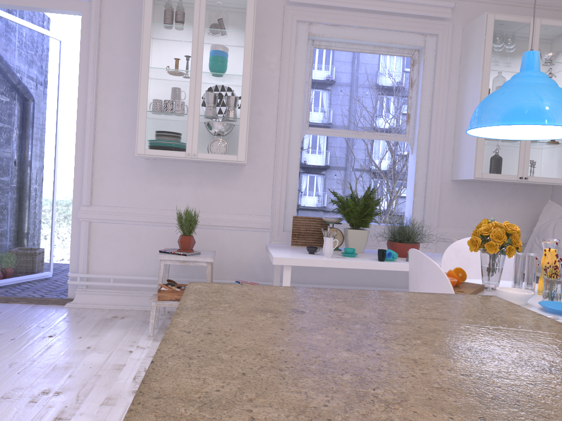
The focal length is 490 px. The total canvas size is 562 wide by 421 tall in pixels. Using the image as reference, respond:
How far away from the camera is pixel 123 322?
360 centimetres

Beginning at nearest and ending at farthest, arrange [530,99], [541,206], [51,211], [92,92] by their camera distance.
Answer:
[530,99], [92,92], [541,206], [51,211]

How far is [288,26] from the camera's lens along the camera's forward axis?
13.3 feet

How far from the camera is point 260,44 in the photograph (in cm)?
404

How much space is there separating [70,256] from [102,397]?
1.97m

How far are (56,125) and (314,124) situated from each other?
260 cm

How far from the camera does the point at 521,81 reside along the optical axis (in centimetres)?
234

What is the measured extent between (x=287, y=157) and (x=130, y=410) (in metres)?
3.78

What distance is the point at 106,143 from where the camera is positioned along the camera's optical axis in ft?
13.0

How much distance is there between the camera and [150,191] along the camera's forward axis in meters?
4.00

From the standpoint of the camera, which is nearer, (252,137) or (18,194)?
(252,137)

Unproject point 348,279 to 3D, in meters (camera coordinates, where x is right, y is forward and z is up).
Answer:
(0.58, 4.20, -0.59)

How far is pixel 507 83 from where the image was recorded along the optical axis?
2.41m

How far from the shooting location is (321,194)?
24.7 ft

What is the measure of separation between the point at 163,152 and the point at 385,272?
83.2 inches

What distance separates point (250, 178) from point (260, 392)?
143 inches

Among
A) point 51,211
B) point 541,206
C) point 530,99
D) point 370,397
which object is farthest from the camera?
point 51,211

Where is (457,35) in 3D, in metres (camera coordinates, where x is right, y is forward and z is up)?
(1.52, 4.19, 1.51)

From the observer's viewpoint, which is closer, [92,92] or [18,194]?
[92,92]

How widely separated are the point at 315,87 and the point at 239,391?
3995mm

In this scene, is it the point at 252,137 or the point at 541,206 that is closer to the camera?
the point at 252,137

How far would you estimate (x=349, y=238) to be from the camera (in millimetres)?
3586

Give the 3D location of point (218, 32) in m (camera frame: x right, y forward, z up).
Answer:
(-0.47, 3.61, 1.32)
